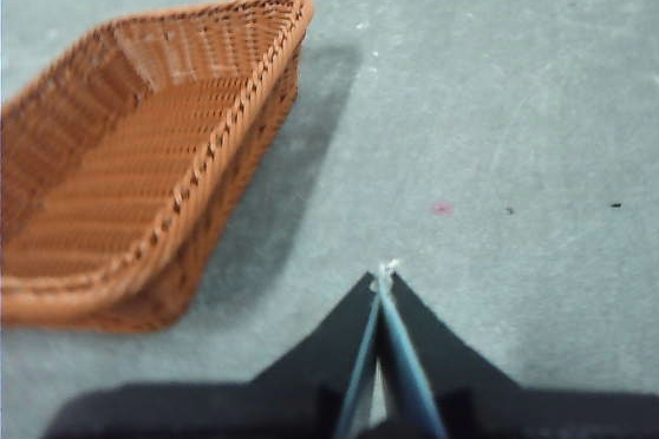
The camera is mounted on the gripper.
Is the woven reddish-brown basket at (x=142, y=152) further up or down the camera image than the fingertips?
Up
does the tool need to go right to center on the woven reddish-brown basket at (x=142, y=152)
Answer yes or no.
No
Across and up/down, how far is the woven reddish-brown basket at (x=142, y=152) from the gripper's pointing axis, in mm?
left: 179, down: 51
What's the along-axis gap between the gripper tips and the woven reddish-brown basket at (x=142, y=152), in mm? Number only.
258
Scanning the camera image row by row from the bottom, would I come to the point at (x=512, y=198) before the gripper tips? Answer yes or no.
No
